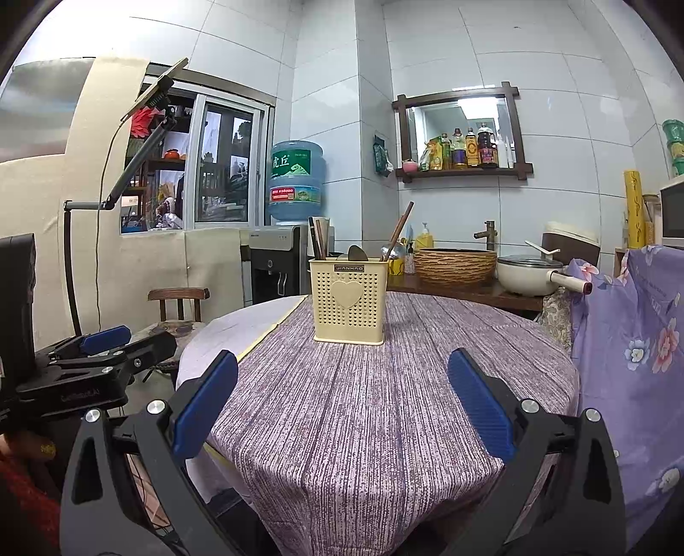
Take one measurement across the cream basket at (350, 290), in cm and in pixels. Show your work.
True size ≈ 13.0 cm
Edges: (313, 300), (385, 302)
Apparent size = √((385 - 313)² + (302 - 300)²) = 72 px
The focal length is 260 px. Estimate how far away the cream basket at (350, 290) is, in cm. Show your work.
Depth = focal length · true size / apparent size = 260 · 13.0 / 72 = 46.9 cm
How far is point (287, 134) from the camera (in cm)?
137.7
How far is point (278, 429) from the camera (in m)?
0.237
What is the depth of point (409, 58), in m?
1.232
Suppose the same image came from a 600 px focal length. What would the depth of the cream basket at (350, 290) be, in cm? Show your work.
Depth = focal length · true size / apparent size = 600 · 13.0 / 72 = 108.3 cm
